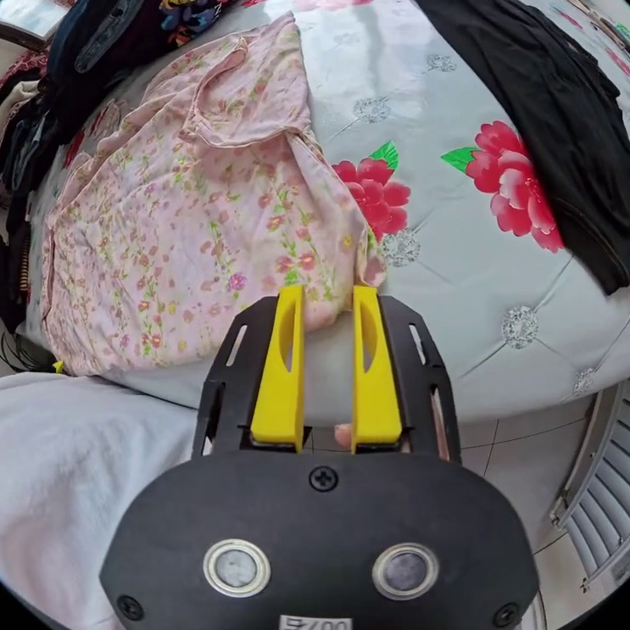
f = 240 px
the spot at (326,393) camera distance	9.2 inches
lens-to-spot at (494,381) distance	7.6 inches
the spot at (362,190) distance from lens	8.4 inches
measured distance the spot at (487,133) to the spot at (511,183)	2.6 inches
